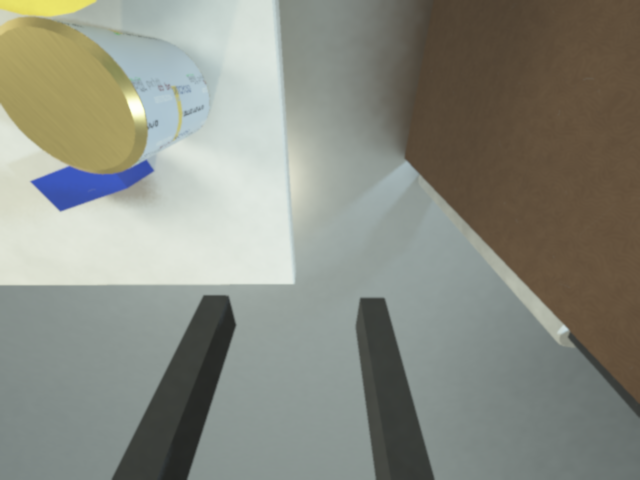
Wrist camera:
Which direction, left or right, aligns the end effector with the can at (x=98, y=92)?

Left

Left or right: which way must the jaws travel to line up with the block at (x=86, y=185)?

Left

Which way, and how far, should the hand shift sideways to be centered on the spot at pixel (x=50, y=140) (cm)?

Left by 13.8 cm

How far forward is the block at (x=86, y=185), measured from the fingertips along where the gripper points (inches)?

5.0 in

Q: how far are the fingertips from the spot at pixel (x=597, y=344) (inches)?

13.9 in

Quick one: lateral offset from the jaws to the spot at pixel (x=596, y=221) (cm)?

Right by 31.1 cm

